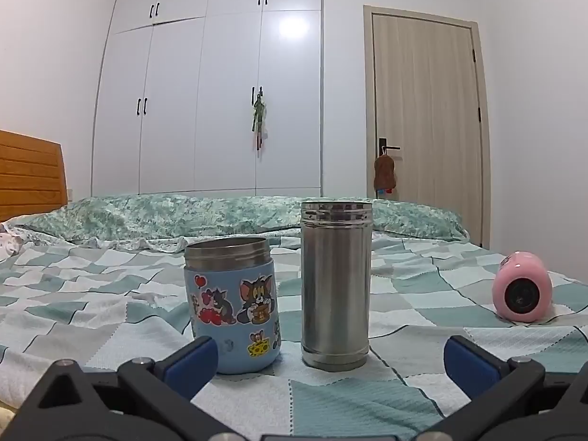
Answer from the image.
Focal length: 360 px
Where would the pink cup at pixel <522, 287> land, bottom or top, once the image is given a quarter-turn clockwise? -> bottom
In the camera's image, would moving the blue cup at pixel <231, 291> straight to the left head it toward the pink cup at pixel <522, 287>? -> no
